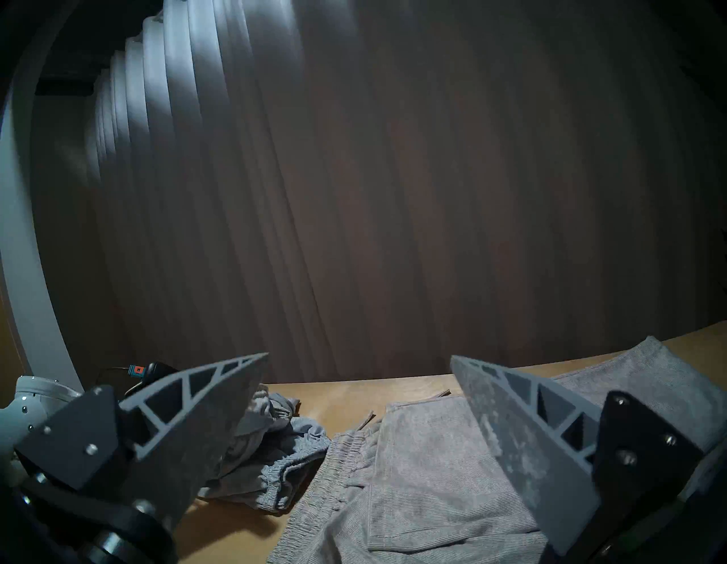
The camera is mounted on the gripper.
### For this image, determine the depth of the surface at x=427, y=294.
38.9 inches

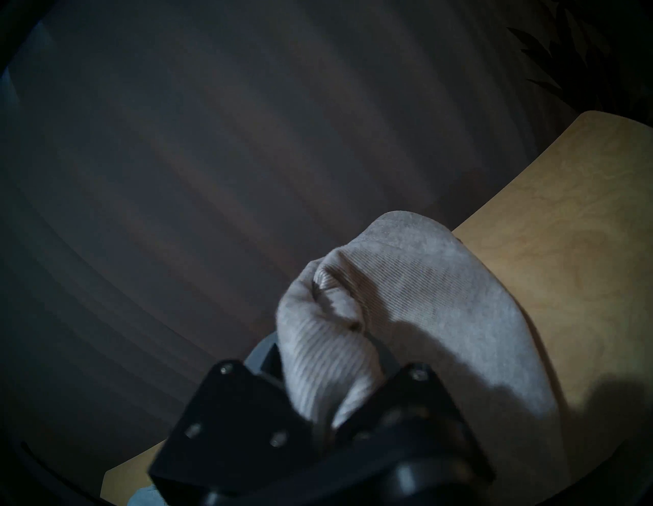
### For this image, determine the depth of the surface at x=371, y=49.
22.9 inches

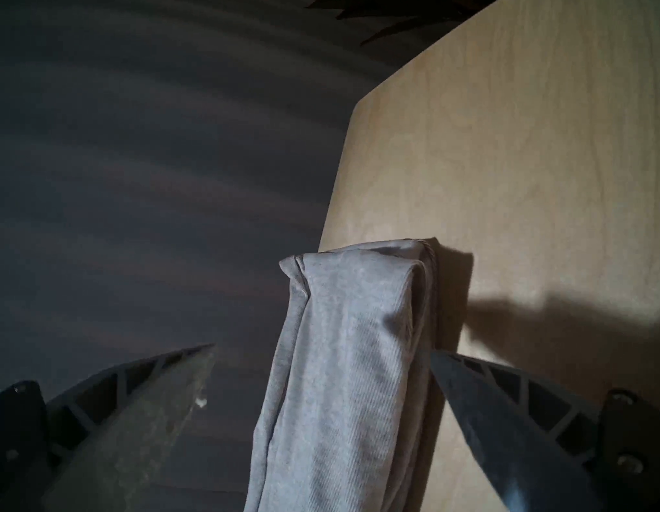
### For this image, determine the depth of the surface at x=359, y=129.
13.7 inches

